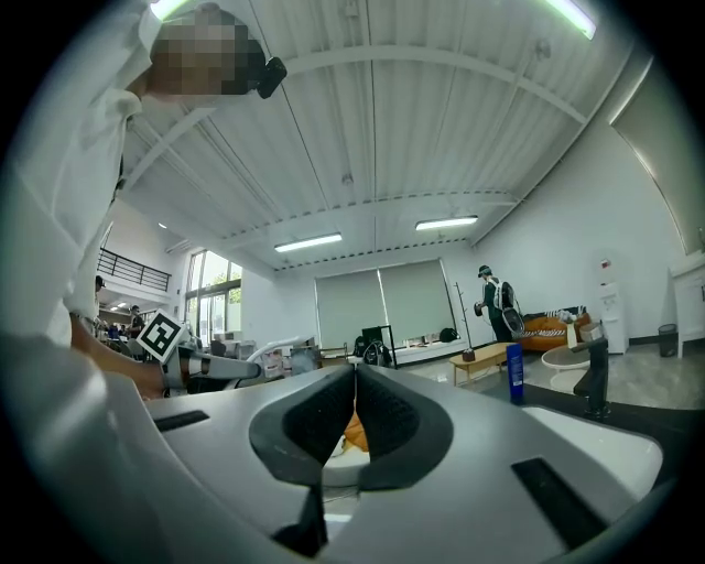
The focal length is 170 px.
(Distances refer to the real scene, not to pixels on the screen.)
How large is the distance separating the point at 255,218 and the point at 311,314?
2.739 metres

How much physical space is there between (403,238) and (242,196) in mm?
3283

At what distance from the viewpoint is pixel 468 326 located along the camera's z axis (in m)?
3.696

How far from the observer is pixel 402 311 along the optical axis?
164.06 inches

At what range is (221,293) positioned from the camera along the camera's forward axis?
5079 millimetres

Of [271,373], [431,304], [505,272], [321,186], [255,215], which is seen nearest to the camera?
[321,186]

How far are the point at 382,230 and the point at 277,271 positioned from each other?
3.252 m

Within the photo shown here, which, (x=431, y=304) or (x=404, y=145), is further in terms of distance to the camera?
(x=431, y=304)

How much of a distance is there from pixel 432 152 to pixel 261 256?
3860mm

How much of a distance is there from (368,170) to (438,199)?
1.294 m

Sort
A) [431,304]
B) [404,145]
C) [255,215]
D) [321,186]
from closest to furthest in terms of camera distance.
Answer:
[404,145] < [321,186] < [255,215] < [431,304]

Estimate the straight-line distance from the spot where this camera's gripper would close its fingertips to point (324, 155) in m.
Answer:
2.085

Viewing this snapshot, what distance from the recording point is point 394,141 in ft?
4.803

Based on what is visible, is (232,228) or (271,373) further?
(271,373)

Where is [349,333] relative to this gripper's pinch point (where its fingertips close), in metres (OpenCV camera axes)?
(-0.139, 1.266, 4.063)

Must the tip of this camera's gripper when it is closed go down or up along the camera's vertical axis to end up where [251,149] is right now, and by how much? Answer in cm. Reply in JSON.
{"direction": "up", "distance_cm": 144.2}

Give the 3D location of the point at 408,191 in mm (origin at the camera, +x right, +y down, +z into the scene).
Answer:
(792, -1372, 2248)

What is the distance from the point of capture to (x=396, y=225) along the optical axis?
10.421 ft

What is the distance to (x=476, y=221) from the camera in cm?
321.0

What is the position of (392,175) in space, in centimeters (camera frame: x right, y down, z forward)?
(49.3, -141.3, 194.7)

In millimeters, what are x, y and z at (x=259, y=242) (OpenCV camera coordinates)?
(-1946, -799, 3040)

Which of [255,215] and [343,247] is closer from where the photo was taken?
[255,215]

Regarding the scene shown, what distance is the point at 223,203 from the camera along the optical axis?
6.112 feet

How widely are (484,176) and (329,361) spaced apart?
15.560ft

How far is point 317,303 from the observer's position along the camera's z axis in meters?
4.392

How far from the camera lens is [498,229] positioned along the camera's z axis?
300.2 centimetres

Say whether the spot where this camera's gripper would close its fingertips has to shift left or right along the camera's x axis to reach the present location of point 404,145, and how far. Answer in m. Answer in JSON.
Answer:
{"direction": "right", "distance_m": 0.563}
